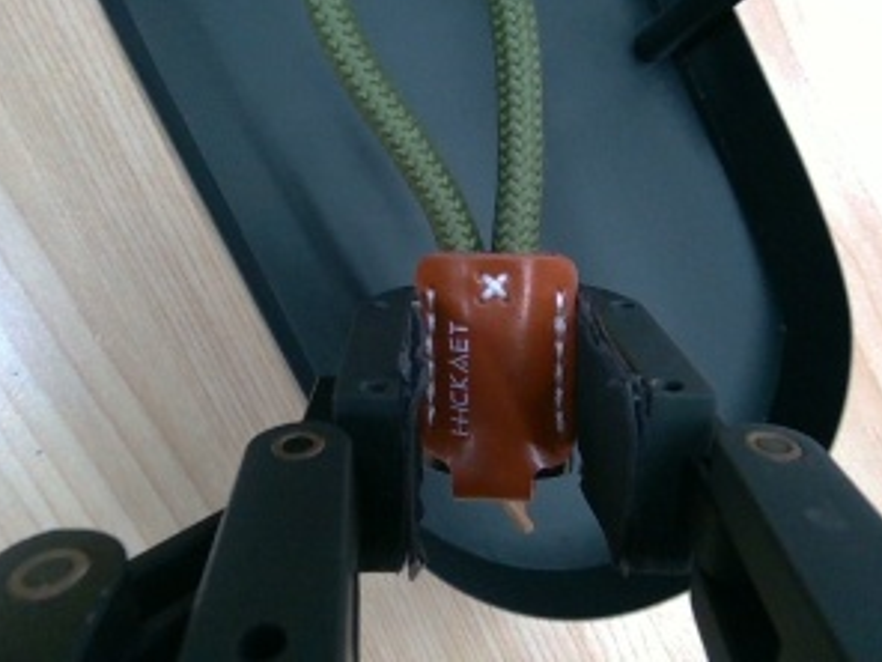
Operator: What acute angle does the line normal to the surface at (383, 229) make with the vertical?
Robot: Approximately 0°.
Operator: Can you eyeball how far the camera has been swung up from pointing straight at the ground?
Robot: Approximately 8°.
